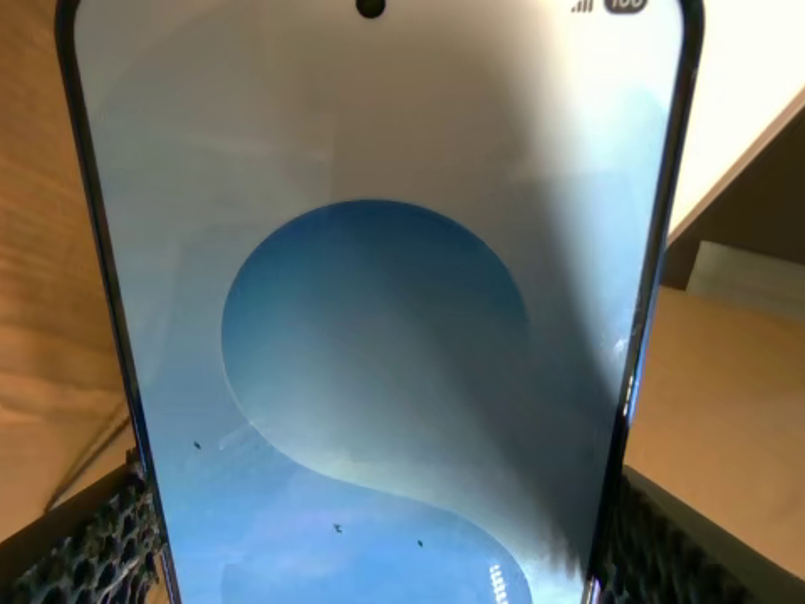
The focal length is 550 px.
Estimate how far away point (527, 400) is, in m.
0.078
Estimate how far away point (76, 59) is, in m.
0.064
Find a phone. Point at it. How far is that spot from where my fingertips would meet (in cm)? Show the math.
Where the fingertips would meet: pixel (376, 495), depth: about 9.5 cm
Phone: pixel (379, 166), depth: about 6.7 cm
Forward = object depth - fingertip depth = 6.7 - 9.5 = -2.8 cm
Right of the fingertips: about 0.1 cm
Down from the fingertips: about -5.0 cm
Straight-line distance = sqrt(forward^2 + right^2 + down^2) = sqrt((-2.8)^2 + 0.1^2 + (-5.0)^2) = 5.7 cm
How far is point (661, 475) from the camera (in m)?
0.763
